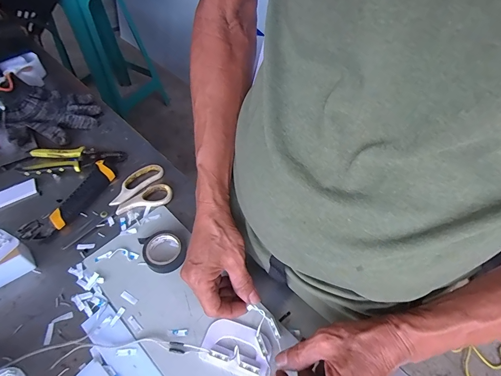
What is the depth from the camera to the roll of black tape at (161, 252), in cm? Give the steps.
Edge pixels: (142, 252), (185, 252)
Real size parallel to the image plane ≈ 6.3 cm
Apparent size = 185 - 142 = 43 px
Focal length ≈ 310 px
Distance from the camera = focal length × real size / apparent size = 310 × 6.3 / 43 = 45.4 cm
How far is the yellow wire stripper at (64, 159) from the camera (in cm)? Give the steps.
Edge pixels: (17, 164), (124, 159)
Real size parallel to the image plane ≈ 19.3 cm
Apparent size = √((124 - 17)² + (164 - 159)²) = 107 px
Distance from the camera = focal length × real size / apparent size = 310 × 19.3 / 107 = 55.9 cm
